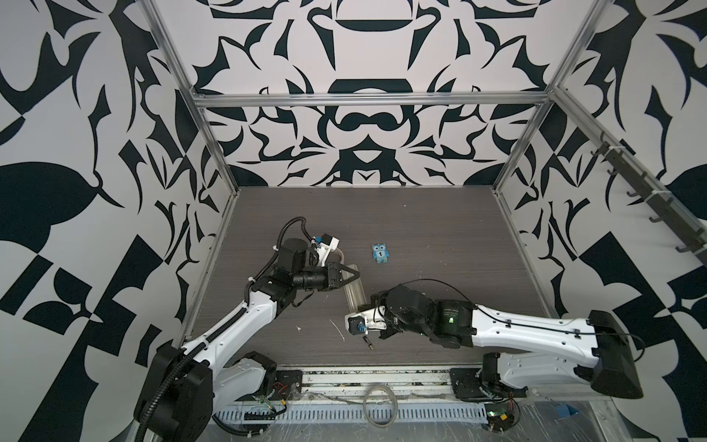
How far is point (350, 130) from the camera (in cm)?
106.5
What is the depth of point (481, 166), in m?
1.193
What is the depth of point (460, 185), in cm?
127.3
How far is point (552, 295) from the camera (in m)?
0.947
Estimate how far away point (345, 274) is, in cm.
74.7
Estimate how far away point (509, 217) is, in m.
1.199
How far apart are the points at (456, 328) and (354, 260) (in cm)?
52.4
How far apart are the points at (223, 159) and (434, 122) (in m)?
0.847
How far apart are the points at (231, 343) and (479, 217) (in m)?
1.016
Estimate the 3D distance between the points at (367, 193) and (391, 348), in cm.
65.2
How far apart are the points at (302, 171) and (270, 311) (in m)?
0.745
